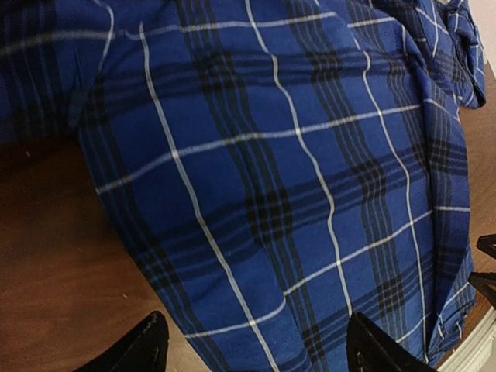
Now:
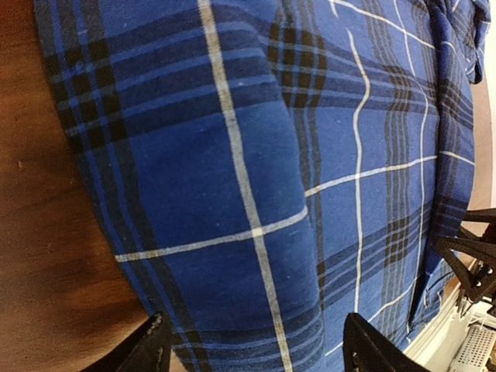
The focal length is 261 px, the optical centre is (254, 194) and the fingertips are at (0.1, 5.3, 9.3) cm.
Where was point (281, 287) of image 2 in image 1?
[272, 347]
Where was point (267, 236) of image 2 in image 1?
[258, 324]
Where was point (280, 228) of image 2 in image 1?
[265, 319]
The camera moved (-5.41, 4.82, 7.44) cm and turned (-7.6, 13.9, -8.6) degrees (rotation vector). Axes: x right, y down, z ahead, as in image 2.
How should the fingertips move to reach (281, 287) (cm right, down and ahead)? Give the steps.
Same point in image 1: (272, 347)
Lens distortion: significant, but it mostly cancels in the depth
Corrected for the turn = (272, 347) rotated by (7.6, -13.9, 8.6) degrees = (189, 303)
Shift in x = 189 − 281 = -92 px
Pixels from centre = 189 − 254 = -65 px
Depth = (focal length × move right − pixels from centre × move ahead) / shift = (261 × (-5.41) − (-65) × 7.44) / (-92) = (-1412.01 − (-483.6)) / (-92) = -928.41 / (-92) = 10.1 cm
Right of the camera ≈ 1.1 cm
Down from the camera ≈ 3.8 cm
From the fingertips = (right, down, depth) − fingertips = (1.1, 3.8, 10.1) − (0.1, 5.3, 9.3) = (1.0, -1.5, 0.8) cm
Between the fingers? maybe
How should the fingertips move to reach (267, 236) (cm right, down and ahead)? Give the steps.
Same point in image 1: (258, 324)
Lens distortion: significant, but it mostly cancels in the depth
Corrected for the turn = (258, 324) rotated by (7.6, -13.9, 8.6) degrees = (179, 281)
Shift in x = 179 − 267 = -88 px
Pixels from centre = 179 − 254 = -75 px
Depth = (focal length × move right − pixels from centre × move ahead) / shift = (261 × (-5.41) − (-75) × 7.44) / (-88) = (-1412.01 − (-558)) / (-88) = -854.01 / (-88) = 9.7 cm
Right of the camera = (x − centre x) × depth / focal length = (267 − 254) × 9.7 / 261 = 0.5 cm
Down from the camera = (y − centre y) × depth / focal length = (236 − 194) × 9.7 / 261 = 1.6 cm
From the fingertips = (right, down, depth) − fingertips = (0.5, 1.6, 9.7) − (0.1, 5.3, 9.3) = (0.4, -3.7, 0.4) cm
Between the fingers? no
